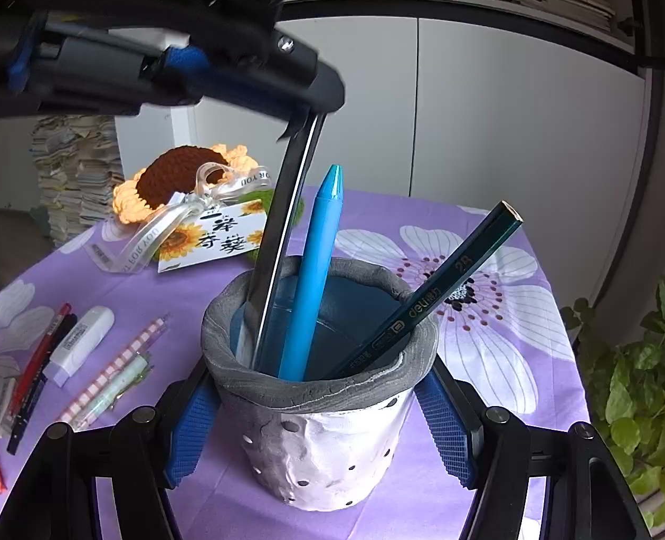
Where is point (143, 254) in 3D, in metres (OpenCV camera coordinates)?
(-0.176, -0.014, 0.269)

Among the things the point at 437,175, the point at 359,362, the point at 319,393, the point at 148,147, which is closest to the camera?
the point at 319,393

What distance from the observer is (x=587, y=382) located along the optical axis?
355 millimetres

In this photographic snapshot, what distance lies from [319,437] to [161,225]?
267mm

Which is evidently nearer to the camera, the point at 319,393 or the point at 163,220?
the point at 319,393

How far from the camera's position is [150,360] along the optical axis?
19.5cm

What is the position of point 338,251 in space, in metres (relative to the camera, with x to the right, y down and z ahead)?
(0.006, -0.019, 0.323)

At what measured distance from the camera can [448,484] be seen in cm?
13.1

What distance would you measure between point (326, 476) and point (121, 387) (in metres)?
0.155

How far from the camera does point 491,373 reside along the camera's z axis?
0.633 ft

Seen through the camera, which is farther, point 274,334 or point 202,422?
point 274,334

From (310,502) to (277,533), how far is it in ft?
0.088

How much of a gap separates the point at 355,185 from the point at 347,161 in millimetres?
56

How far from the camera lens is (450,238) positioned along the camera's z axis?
353 millimetres

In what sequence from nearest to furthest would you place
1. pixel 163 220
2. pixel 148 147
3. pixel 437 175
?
pixel 163 220
pixel 437 175
pixel 148 147

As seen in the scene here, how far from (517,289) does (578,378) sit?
0.360 feet

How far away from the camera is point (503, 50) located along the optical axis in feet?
1.462

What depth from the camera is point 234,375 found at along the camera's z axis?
7.6 centimetres

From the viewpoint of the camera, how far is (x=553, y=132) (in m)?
0.494

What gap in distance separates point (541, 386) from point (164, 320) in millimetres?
282

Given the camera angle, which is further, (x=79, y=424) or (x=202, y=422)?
(x=79, y=424)

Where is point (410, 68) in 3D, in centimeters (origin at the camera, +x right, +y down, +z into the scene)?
(15.1, -37.9, 52.0)

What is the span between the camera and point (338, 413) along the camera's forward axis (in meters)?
0.069
